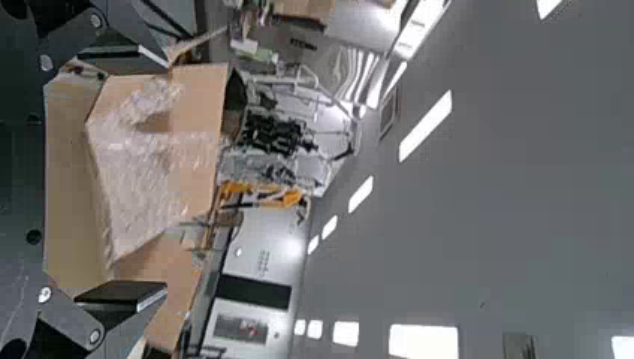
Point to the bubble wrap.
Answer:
[142,180]

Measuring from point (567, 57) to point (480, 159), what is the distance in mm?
966

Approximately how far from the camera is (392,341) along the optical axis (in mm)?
3526

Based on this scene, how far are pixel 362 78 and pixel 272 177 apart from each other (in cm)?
226.3

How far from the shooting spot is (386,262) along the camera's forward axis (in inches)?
170.22

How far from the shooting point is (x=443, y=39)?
417.0 centimetres

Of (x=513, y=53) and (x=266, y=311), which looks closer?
(x=513, y=53)

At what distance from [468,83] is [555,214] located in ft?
5.978

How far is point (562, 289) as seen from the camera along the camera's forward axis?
5.850ft

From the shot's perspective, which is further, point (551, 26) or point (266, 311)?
point (266, 311)

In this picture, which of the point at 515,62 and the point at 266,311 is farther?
the point at 266,311

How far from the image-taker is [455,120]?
340.0 centimetres

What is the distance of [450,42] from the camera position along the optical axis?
155.73 inches

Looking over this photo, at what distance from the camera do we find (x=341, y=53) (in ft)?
15.275

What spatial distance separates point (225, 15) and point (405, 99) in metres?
4.374

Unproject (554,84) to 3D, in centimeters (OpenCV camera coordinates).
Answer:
(161.4, -64.1, 218.7)

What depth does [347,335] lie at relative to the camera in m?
5.118

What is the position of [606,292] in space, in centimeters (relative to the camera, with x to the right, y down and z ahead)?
(140.7, 55.7, 156.3)
